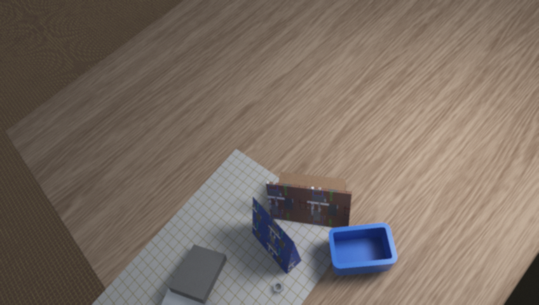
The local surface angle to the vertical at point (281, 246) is 16°.
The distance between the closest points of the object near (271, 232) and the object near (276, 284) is 17 mm.
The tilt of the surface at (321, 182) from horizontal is 0°.
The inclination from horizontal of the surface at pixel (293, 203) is 71°.
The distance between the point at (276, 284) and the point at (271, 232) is 96 mm.
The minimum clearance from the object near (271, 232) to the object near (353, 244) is 51 mm.
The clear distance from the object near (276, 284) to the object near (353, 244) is 88 mm.
